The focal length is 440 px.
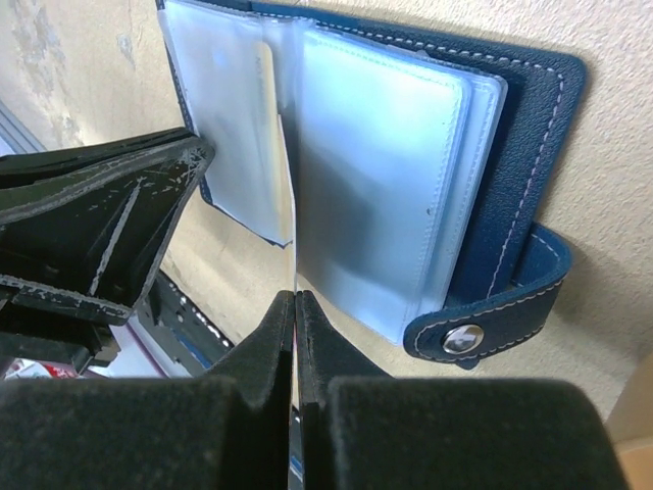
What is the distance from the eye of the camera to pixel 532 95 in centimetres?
10.1

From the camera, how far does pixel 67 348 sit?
0.164 meters

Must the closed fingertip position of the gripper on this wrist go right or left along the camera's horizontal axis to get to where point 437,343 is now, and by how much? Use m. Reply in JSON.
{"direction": "right", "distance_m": 0.037}

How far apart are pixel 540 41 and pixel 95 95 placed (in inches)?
10.78

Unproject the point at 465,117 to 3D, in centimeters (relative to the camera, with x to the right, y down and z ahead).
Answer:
(3.2, -2.9, 10.5)

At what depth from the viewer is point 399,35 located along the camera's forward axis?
11.8 centimetres

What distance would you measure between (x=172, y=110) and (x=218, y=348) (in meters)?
0.189

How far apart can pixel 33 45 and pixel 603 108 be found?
1.235ft

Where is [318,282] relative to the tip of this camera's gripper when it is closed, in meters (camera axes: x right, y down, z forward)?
(0.007, -0.002, 0.037)

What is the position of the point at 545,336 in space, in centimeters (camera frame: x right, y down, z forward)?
(6.4, 2.7, 13.3)

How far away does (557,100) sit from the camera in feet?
0.324

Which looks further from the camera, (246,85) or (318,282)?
(318,282)

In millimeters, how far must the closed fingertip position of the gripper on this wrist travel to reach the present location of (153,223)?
81

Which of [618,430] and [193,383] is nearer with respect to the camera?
[193,383]

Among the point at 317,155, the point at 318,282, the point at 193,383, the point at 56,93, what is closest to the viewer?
the point at 193,383

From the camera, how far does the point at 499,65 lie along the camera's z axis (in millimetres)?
103

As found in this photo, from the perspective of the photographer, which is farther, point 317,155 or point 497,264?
point 317,155

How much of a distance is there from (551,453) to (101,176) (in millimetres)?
170

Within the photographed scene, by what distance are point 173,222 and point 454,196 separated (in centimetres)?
12.6

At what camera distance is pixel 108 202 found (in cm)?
17.0

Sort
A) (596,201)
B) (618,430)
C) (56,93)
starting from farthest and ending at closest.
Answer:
(56,93) → (596,201) → (618,430)

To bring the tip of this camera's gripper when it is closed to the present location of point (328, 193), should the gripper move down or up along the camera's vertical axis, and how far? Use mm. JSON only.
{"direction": "up", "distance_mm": 35}

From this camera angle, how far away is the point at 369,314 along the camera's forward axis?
169mm

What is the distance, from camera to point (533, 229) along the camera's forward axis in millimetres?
117

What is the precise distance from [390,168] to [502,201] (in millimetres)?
31

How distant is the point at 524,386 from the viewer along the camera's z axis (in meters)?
0.035

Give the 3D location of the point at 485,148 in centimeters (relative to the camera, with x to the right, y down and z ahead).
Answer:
(3.7, -2.3, 10.7)
